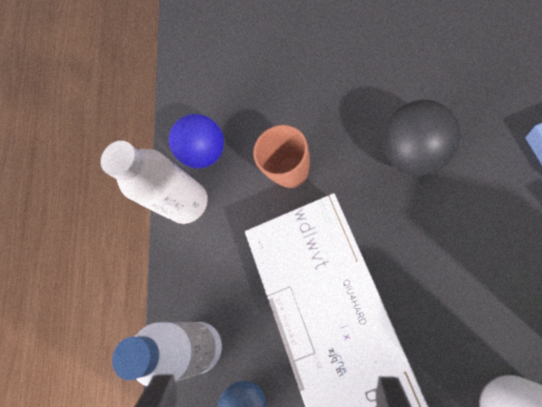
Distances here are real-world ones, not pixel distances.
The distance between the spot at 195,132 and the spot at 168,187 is 6.9 cm.
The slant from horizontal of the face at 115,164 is 0 degrees.
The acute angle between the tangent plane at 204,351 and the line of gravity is 0 degrees.
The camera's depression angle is 67 degrees.
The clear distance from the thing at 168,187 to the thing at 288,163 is 7.3 cm.
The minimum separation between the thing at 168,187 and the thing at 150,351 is 10.7 cm.
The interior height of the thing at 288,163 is 5.1 cm.
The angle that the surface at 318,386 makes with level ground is 0 degrees.
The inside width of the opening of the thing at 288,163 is 4.7 cm.
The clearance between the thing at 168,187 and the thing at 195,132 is 0.8 cm.
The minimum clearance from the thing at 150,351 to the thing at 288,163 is 15.3 cm.
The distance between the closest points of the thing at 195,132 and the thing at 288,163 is 5.2 cm.
